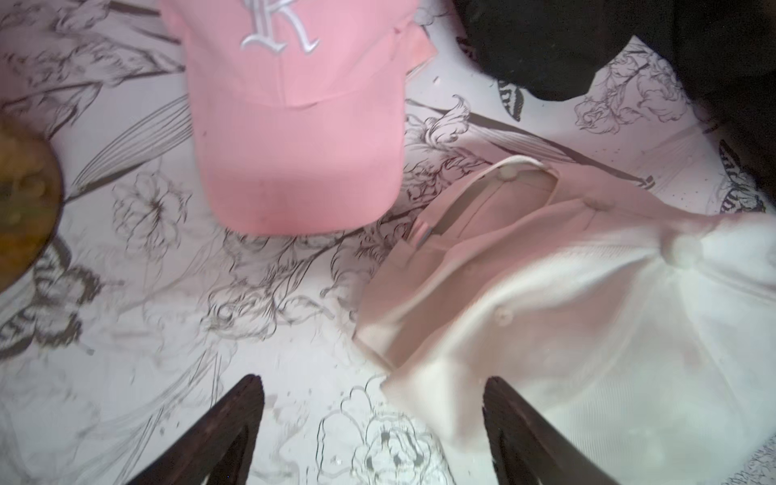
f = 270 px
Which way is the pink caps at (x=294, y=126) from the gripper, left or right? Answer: left
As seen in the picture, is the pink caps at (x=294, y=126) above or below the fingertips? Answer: above
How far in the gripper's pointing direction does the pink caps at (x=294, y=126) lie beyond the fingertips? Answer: 12.2 centimeters
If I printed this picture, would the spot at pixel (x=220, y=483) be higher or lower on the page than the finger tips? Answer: lower
